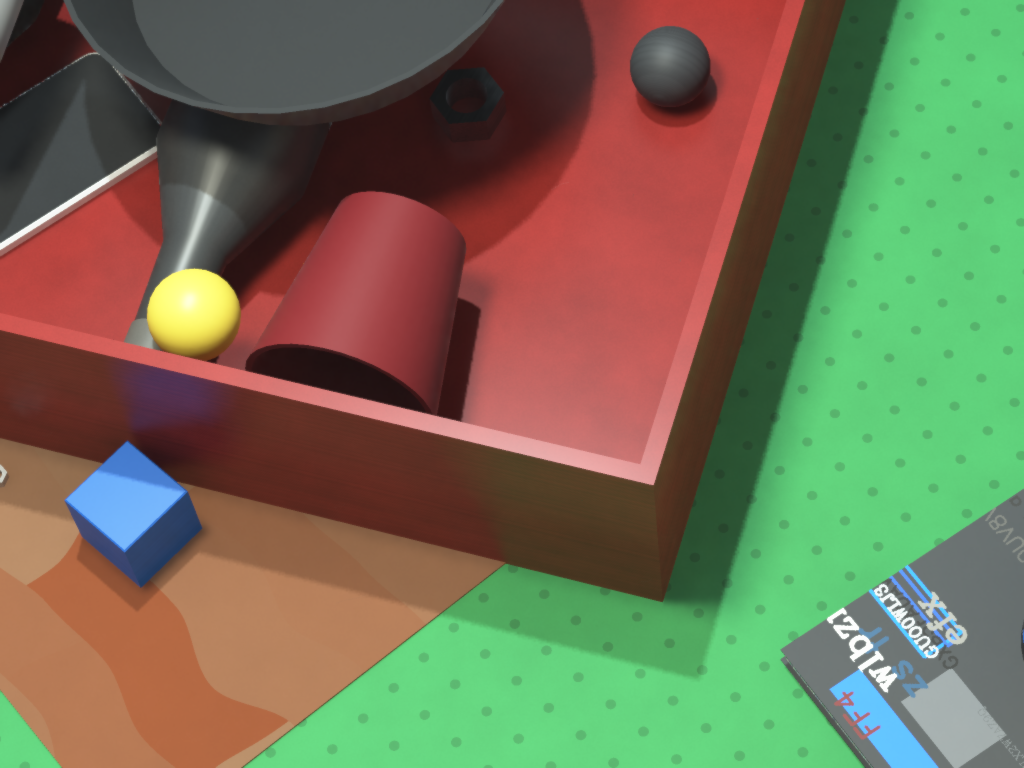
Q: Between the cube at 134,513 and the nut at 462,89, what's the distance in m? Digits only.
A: 0.29
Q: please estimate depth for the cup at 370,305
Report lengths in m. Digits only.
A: 1.31
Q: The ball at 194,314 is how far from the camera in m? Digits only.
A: 1.31
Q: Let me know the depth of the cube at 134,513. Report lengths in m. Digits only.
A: 1.32
